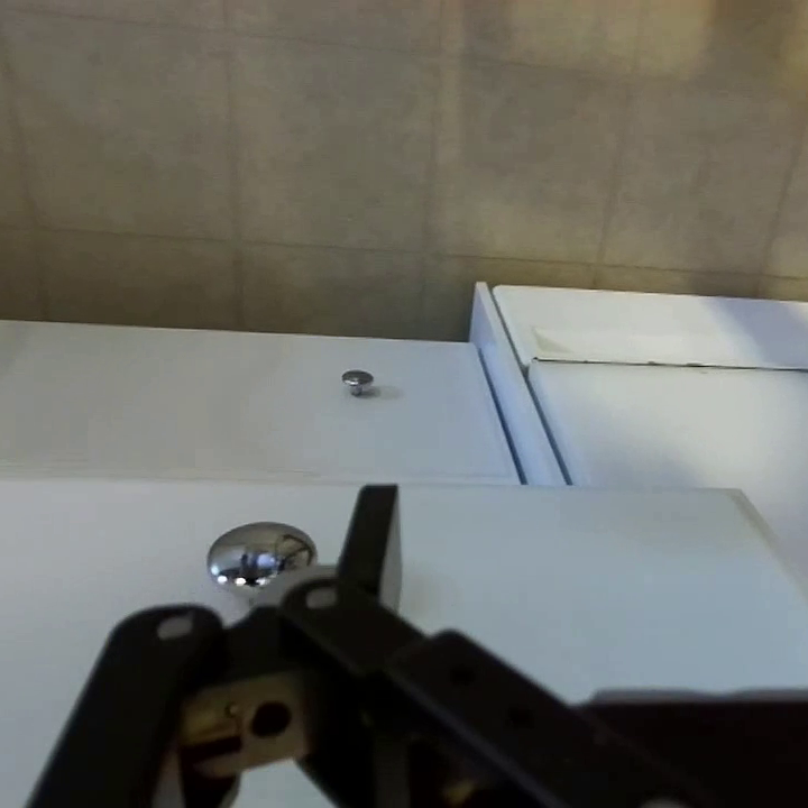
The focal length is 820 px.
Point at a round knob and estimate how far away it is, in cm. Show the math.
Pixel: (267, 548)
Edge pixels: (210, 572), (305, 533)
Size in the image = sqrt((305 - 210)^2 + (572 - 533)^2) = 103 px
Real size ≈ 2.9 cm
Distance = focal length * real size / size in the image = 820 * 2.9 / 103 = 23.1 cm
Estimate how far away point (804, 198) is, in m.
1.050
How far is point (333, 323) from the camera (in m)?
1.021
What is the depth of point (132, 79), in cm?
87.1
